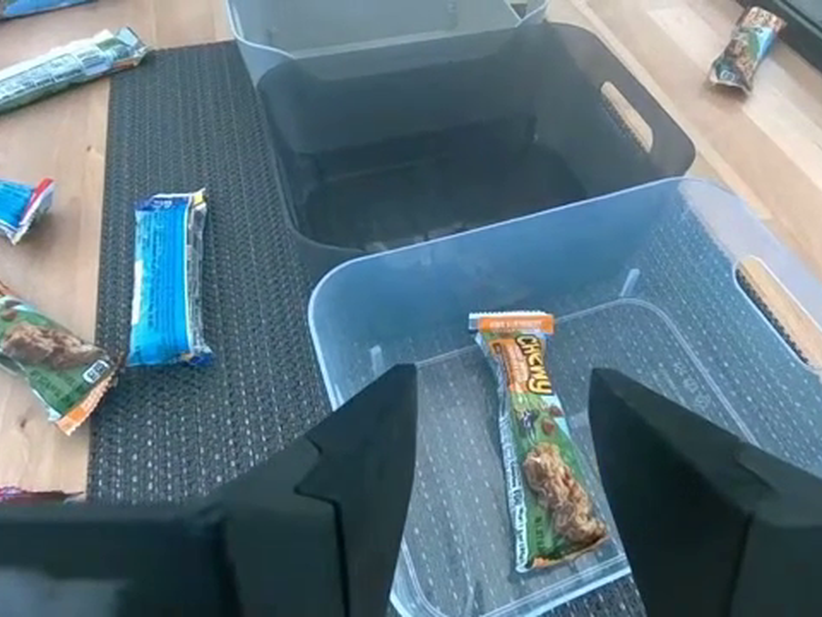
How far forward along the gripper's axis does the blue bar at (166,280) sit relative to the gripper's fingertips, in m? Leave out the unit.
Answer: 0.178
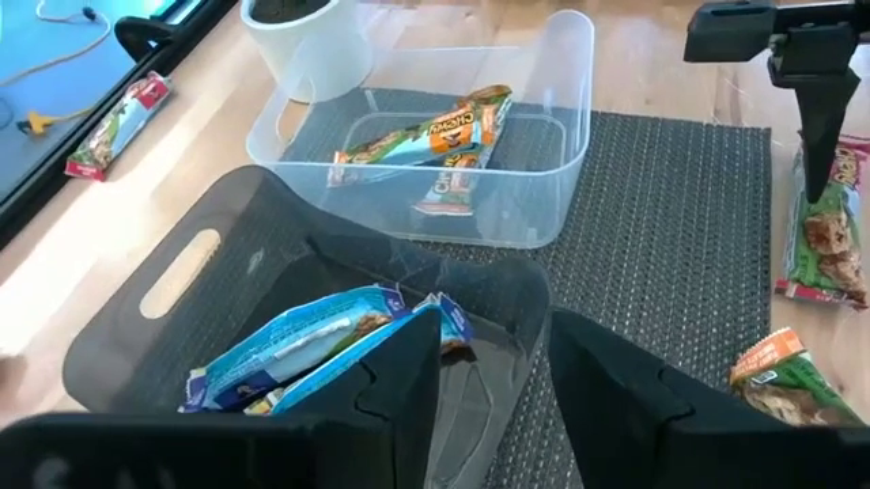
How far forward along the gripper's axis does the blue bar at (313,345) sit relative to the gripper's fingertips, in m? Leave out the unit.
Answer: 0.112
